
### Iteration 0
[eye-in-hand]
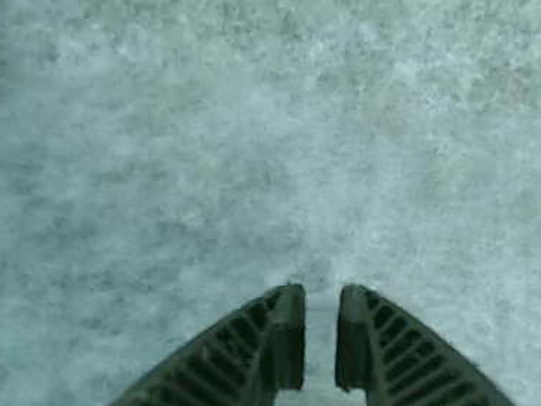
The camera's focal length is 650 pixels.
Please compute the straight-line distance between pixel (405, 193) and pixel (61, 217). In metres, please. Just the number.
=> 0.071
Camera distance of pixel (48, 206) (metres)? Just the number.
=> 0.141
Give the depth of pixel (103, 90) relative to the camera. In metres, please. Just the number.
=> 0.142

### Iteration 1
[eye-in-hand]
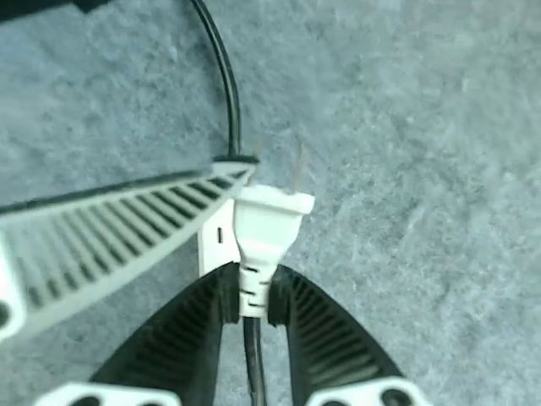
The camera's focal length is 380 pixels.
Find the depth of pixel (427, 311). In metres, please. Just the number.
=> 0.181
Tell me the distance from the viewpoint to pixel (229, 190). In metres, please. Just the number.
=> 0.099
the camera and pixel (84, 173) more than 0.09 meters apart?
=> yes

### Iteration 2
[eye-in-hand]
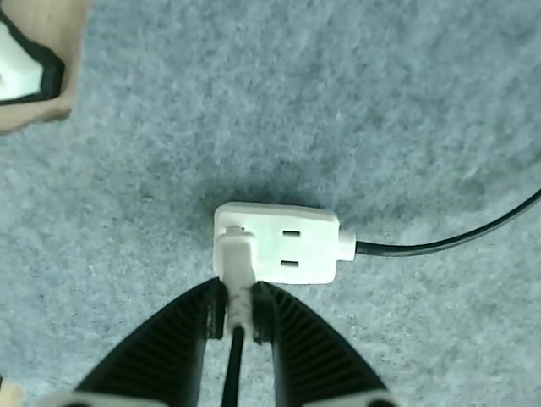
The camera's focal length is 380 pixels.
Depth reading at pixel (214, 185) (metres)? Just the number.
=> 0.150

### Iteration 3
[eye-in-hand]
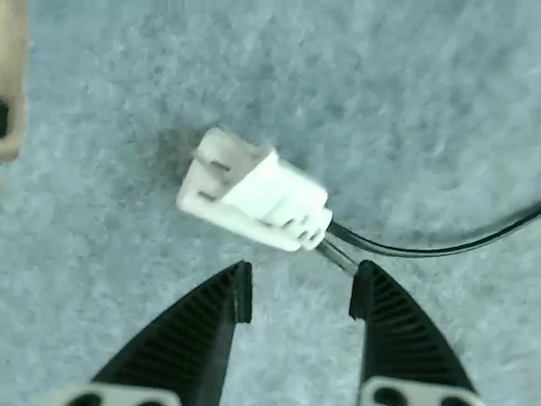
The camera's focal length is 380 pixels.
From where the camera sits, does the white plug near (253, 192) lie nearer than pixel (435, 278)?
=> yes
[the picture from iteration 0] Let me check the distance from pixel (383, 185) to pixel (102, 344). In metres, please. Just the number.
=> 0.065
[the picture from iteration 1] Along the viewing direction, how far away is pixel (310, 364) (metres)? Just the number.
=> 0.084
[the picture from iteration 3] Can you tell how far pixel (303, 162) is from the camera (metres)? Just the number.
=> 0.154
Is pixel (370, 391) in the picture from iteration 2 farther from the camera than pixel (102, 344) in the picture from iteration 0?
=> no
